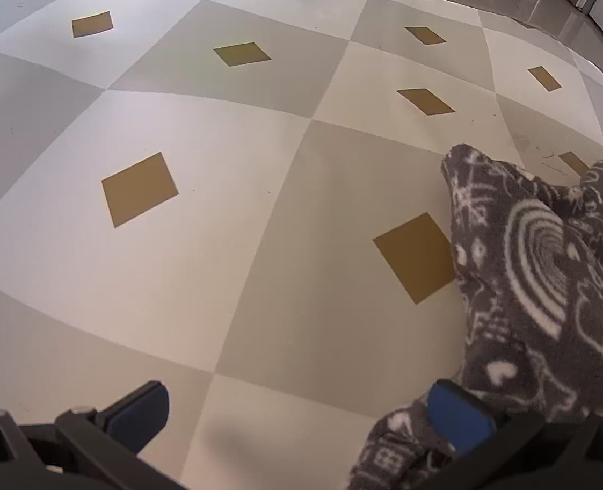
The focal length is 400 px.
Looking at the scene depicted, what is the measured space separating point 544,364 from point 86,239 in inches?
9.05

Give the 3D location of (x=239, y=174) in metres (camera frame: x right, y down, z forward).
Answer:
(-0.037, -0.043, 0.239)

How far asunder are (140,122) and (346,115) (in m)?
0.151

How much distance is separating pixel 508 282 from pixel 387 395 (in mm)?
77

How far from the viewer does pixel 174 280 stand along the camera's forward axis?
0.196 m

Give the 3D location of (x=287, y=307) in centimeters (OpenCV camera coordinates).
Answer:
(-0.7, 3.0, 19.1)

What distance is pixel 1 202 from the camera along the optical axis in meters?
0.199

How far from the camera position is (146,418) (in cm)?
11.2

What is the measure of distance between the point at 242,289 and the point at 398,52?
0.345 m

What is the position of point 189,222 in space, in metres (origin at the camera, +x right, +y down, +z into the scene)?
(-0.062, -0.013, 0.217)

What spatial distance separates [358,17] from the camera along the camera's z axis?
44.2 centimetres

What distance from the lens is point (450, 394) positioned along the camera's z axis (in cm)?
11.5

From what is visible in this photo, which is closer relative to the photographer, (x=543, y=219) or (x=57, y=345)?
(x=543, y=219)

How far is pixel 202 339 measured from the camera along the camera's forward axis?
180 millimetres

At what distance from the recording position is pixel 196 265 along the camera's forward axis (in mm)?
202

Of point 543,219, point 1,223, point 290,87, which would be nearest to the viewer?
point 543,219

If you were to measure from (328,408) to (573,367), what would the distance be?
0.105 meters

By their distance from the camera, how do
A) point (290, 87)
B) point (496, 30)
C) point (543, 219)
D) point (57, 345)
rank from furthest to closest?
point (496, 30) → point (290, 87) → point (57, 345) → point (543, 219)

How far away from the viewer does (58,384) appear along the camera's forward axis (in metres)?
0.157

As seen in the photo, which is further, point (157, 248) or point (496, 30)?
point (496, 30)

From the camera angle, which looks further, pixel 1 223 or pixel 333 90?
pixel 333 90

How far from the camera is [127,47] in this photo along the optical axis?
0.323 metres

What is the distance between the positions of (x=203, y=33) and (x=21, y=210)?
25.3 centimetres
